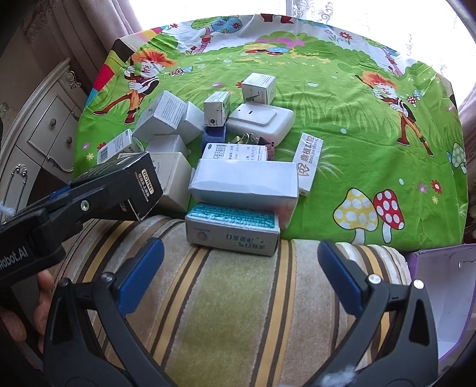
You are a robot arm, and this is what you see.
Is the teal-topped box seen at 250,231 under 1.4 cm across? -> nope
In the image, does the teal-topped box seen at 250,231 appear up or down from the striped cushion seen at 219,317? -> up
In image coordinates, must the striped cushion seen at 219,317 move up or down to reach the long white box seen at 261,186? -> up
